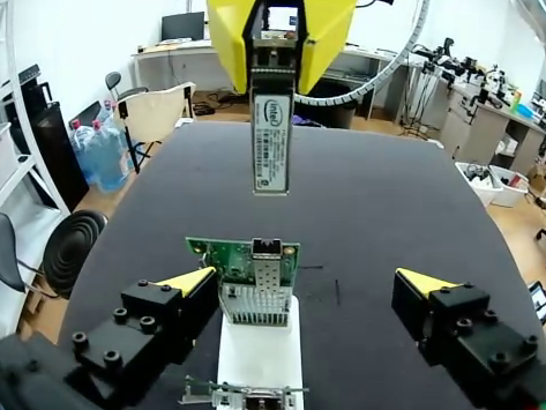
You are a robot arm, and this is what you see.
From the look of it, the spot at pixel (195, 50) is 75.0 inches from the camera.
From the look of it, the optical module located at (271, 138) is 3.1 inches from the camera.
From the look of it, the spot at pixel (441, 154) is 19.4 inches from the camera.
From the look of it, the spot at pixel (172, 191) is 15.2 inches from the camera.
From the look of it, the spot at pixel (136, 170) is 55.4 inches from the camera.
